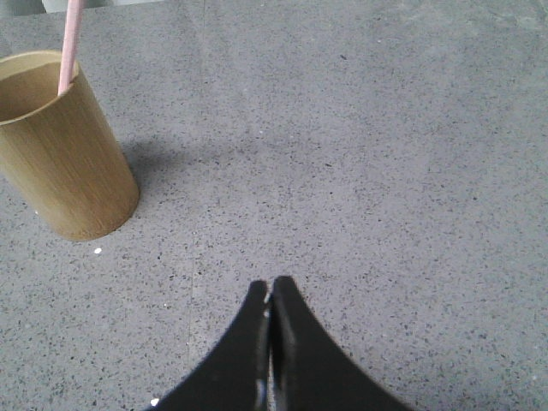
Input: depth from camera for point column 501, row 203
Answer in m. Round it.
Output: That's 0.35 metres.
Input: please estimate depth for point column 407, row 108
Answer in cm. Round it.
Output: That's 43 centimetres.
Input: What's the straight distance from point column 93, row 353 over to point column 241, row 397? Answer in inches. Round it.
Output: 11 inches
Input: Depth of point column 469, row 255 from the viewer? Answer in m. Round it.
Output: Roughly 0.32 metres.
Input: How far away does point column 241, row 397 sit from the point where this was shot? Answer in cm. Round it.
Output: Point column 241, row 397 sits about 6 centimetres away.
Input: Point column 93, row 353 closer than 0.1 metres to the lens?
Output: nope
